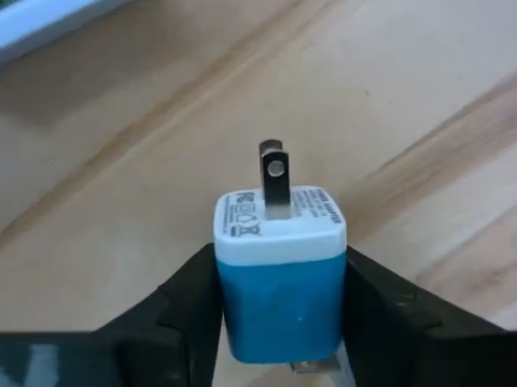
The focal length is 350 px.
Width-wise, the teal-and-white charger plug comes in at 1.2 inches.
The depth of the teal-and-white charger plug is 3.4 inches.
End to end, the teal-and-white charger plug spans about 2.3 inches.
